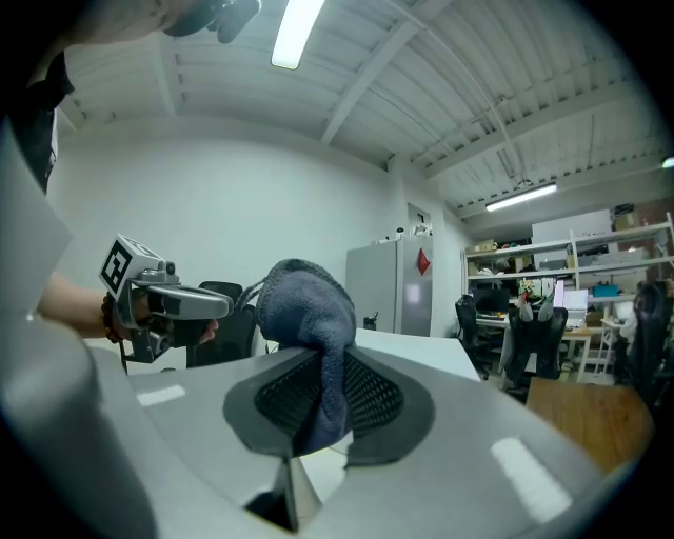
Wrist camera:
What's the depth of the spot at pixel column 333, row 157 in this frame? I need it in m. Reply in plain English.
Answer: Looks like 1.54 m.
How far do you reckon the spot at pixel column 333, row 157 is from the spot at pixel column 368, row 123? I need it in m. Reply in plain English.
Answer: Close to 0.56 m.
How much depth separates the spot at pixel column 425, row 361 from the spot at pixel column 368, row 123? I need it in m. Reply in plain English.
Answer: Depth difference is 1.07 m.
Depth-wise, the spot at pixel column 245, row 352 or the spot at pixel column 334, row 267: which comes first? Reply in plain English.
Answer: That would be the spot at pixel column 245, row 352.
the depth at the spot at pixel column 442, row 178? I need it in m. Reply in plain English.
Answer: Close to 2.05 m.
